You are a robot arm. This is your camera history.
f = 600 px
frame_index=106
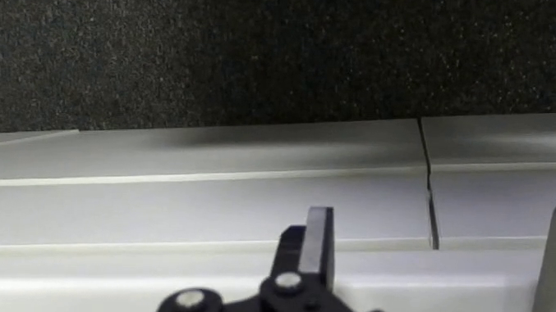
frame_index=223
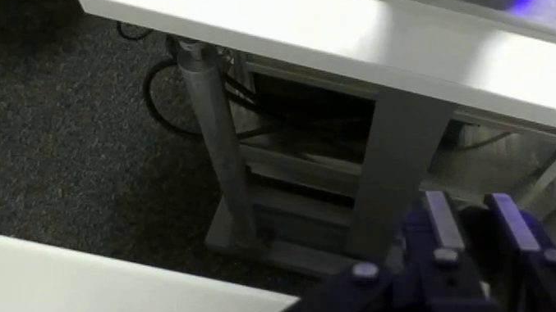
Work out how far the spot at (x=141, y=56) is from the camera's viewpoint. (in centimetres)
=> 138.3 centimeters
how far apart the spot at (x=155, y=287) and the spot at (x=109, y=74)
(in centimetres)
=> 118.8 centimeters
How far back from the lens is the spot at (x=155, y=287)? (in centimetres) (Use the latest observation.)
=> 23.1 centimeters
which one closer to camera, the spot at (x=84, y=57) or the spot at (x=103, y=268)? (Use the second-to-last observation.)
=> The spot at (x=103, y=268)
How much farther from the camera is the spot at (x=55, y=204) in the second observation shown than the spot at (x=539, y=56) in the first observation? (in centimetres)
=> 22.0 centimeters
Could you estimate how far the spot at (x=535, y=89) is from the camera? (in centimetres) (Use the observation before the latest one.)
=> 99.1 centimeters
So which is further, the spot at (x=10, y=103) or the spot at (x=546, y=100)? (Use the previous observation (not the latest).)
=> The spot at (x=10, y=103)
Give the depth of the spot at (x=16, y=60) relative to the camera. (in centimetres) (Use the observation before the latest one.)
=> 119.0 centimeters
